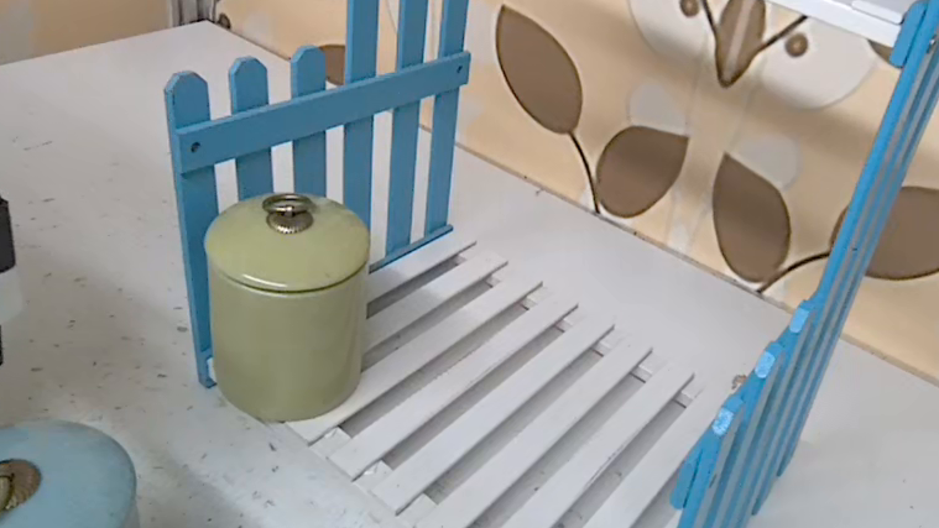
Check whether the yellow-green canister at x=283, y=246 measures more than 3cm from side to side.
a. No
b. Yes
Answer:
b.
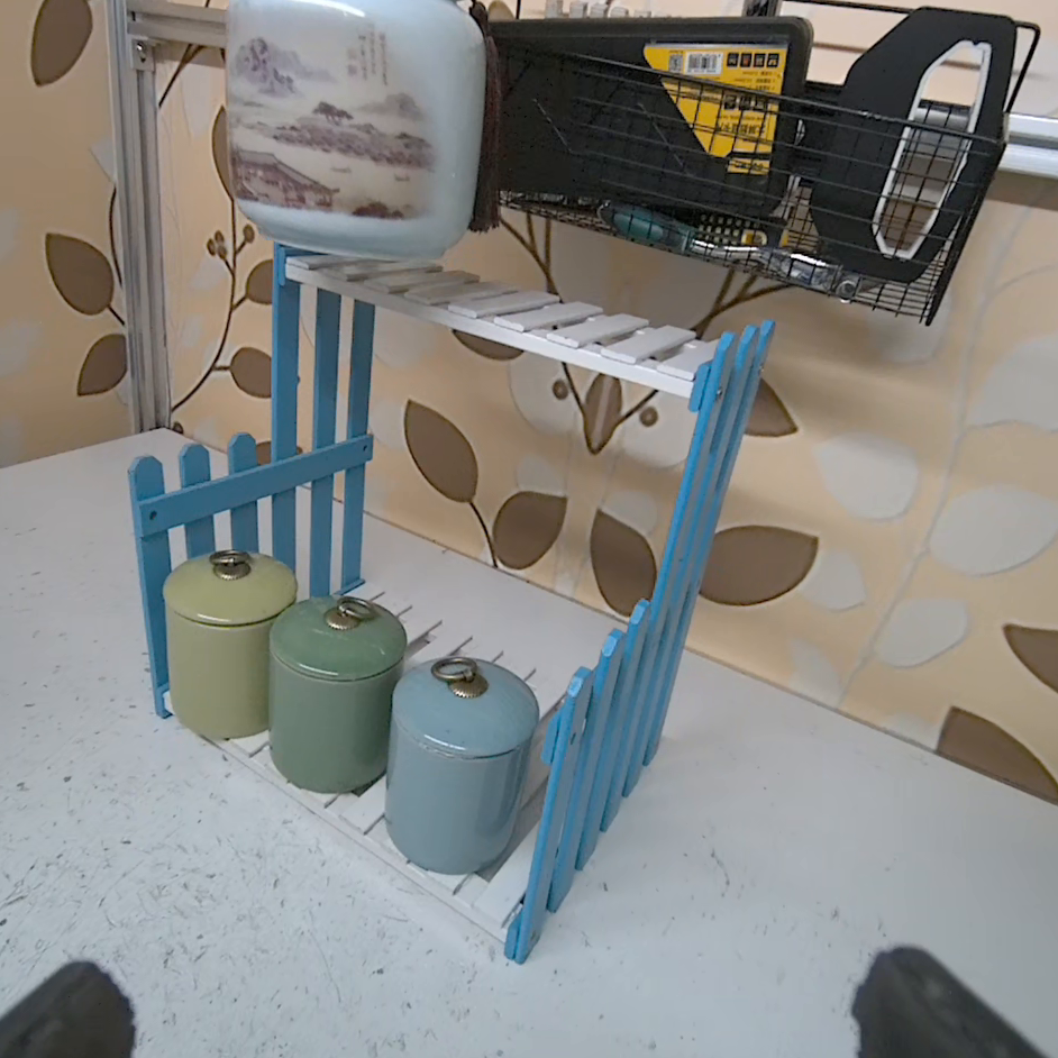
Check whether the grey-blue jar measures more than 10cm from side to side.
a. Yes
b. No
Answer:
b.
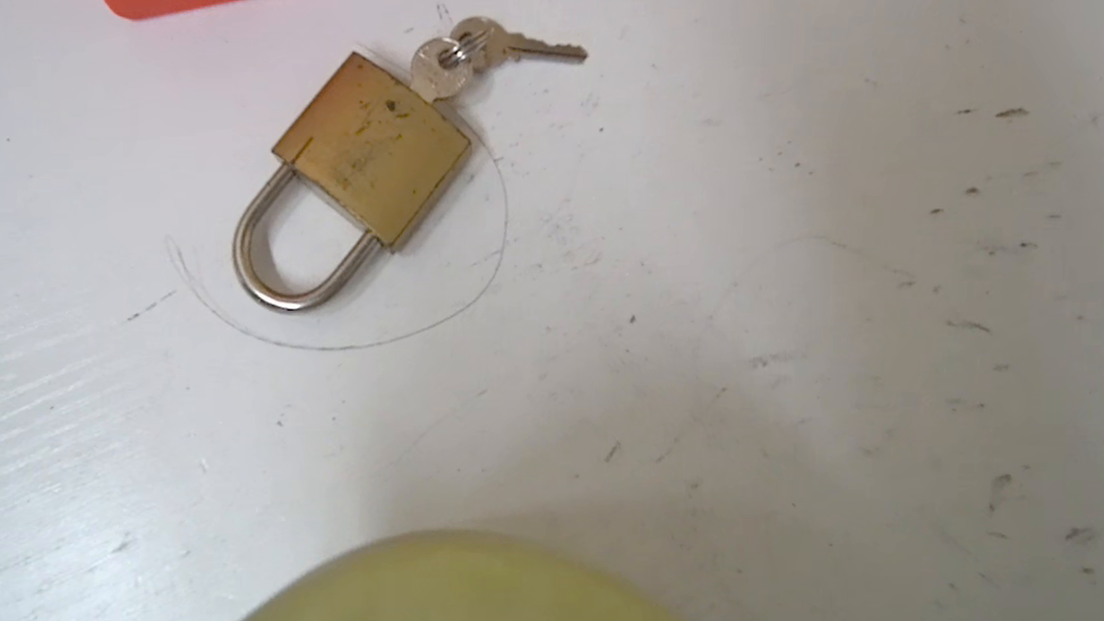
Check whether the brass padlock at x=377, y=150 measures more than 5cm from side to side.
a. Yes
b. No
Answer:
b.
